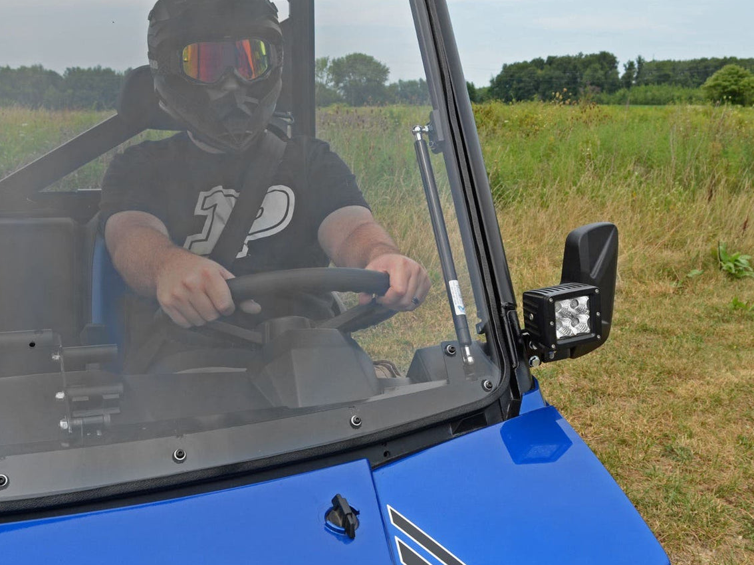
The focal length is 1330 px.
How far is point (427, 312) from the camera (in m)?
2.35
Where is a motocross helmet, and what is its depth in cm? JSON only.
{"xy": [218, 65], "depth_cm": 224.4}
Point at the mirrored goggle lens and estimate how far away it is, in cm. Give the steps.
Pixel: (225, 59)
Opposite edges: (181, 62), (270, 57)
Apparent size = sqrt((270 - 181)^2 + (62 - 57)^2) = 89 px
True size: about 15.3 cm
Depth = focal length * true size / apparent size = 1330 * 15.3 / 89 = 228.6 cm
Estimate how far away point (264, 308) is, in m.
2.23
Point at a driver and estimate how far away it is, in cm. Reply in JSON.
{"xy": [210, 167], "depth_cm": 226.8}
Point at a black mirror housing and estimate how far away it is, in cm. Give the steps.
Pixel: (575, 284)
Opposite edges: (546, 361), (610, 223)
Apparent size = sqrt((610 - 546)^2 + (361 - 223)^2) = 152 px
True size: about 26.3 cm
Depth = focal length * true size / apparent size = 1330 * 26.3 / 152 = 230.1 cm
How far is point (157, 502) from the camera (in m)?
2.00
